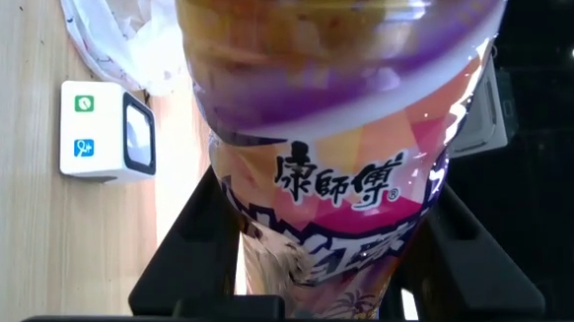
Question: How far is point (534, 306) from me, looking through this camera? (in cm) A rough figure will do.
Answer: 6 centimeters

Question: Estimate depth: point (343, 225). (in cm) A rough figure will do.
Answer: 7 centimeters

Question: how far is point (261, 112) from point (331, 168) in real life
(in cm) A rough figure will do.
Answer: 2 centimeters

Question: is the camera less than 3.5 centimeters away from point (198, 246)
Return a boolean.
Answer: False

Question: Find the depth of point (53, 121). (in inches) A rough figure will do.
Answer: 13 inches

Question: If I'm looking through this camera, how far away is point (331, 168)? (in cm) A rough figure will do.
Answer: 7 centimeters

